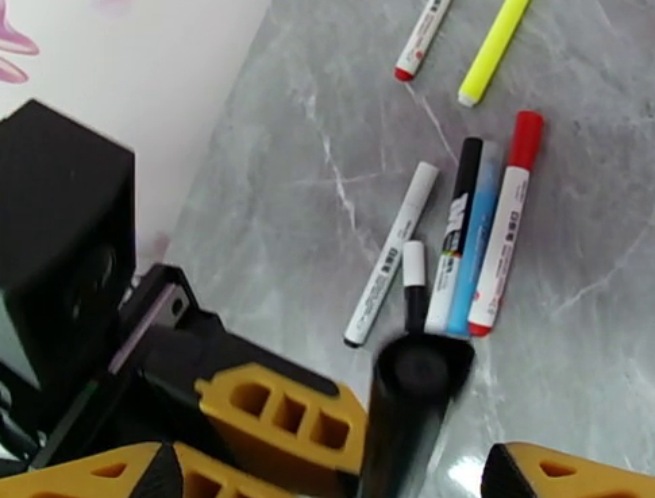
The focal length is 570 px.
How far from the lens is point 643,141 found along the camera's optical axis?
0.29 meters

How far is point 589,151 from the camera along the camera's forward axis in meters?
0.32

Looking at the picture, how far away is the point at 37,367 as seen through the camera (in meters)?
0.10

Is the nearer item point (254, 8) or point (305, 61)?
point (305, 61)

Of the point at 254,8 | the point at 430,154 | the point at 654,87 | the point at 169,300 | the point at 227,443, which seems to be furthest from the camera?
the point at 254,8

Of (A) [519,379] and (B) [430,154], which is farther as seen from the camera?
(B) [430,154]

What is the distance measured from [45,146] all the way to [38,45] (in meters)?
0.58

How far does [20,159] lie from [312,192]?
1.351 ft

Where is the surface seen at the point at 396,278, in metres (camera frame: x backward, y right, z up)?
(-0.418, 0.050, -0.022)

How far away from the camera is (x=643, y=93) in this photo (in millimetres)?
296

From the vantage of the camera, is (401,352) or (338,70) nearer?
(401,352)

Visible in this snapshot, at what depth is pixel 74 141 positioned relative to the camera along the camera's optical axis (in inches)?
4.03

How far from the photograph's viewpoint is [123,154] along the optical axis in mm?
104

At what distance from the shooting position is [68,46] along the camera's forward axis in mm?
587

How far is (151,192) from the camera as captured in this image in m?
0.71

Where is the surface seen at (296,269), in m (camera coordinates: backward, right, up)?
(-0.499, -0.027, -0.018)

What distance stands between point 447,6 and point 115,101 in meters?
0.42

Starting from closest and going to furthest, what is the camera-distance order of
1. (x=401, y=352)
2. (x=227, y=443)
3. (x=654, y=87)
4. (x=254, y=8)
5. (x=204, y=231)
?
(x=401, y=352)
(x=227, y=443)
(x=654, y=87)
(x=204, y=231)
(x=254, y=8)

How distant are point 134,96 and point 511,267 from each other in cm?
50.5

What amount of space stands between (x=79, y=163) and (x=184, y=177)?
0.65 meters

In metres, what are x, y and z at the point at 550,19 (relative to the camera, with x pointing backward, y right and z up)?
(-0.354, 0.157, 0.157)

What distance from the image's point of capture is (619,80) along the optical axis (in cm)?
31.0

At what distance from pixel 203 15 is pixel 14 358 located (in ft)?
2.12
